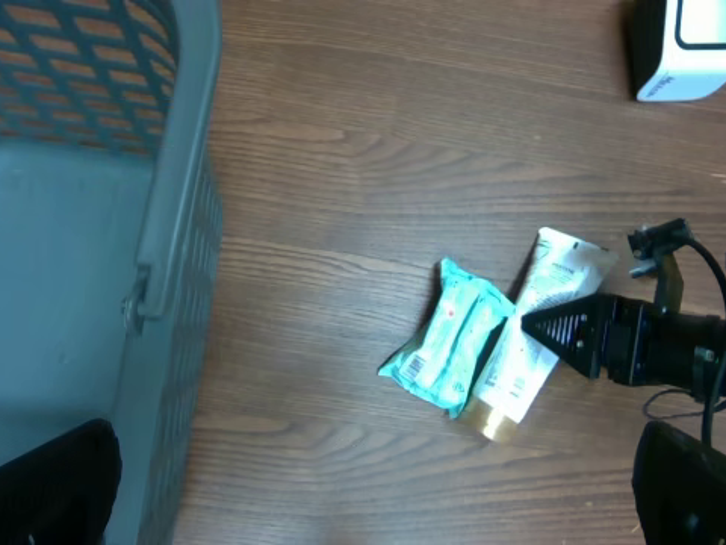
Q: The teal packet: left or right of the hand?
A: right
Q: How far must I push the gripper forward so the fingertips line up with the teal packet? Report lengths in cm. No need to be exact. Number only.
A: 29
